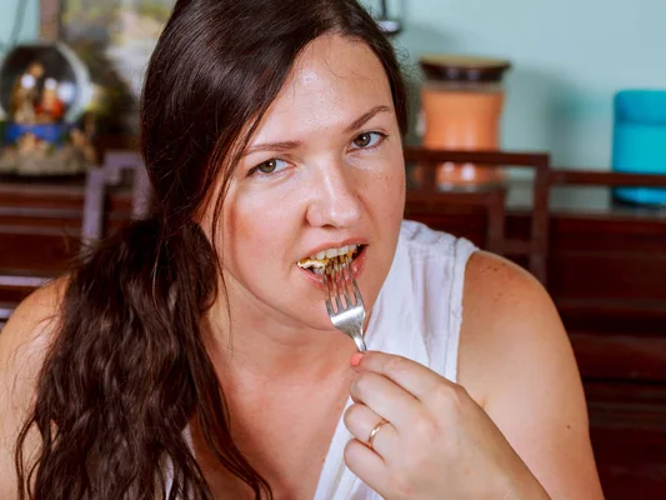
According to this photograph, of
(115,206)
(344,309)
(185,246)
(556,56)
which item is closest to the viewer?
(344,309)

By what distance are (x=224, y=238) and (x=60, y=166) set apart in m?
1.36

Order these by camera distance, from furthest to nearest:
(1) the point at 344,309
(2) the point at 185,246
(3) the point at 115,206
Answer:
(3) the point at 115,206 → (2) the point at 185,246 → (1) the point at 344,309

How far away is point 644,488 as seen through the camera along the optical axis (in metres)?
2.12

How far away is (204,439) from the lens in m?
1.54

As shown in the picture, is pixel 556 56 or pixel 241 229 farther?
pixel 556 56

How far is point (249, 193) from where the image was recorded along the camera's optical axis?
1.27m

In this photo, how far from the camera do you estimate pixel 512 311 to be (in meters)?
1.53

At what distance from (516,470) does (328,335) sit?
436 millimetres

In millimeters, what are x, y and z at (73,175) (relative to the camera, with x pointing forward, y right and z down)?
(2620, -568, -162)

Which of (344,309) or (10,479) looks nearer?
(344,309)

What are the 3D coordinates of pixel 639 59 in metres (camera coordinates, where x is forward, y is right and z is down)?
(2.85, 0.73, -0.45)

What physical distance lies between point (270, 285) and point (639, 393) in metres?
1.33

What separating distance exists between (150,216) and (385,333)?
35cm

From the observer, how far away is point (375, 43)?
1346mm

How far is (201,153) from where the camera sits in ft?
4.27

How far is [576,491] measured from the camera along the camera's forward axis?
4.68 ft

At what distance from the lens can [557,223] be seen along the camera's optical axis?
2534 mm

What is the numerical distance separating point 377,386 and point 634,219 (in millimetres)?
1584

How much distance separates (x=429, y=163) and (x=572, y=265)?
443mm

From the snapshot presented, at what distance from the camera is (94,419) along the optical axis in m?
1.47

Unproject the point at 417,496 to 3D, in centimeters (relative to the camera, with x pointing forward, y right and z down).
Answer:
(111, 8, 23)

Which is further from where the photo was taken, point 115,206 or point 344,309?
point 115,206
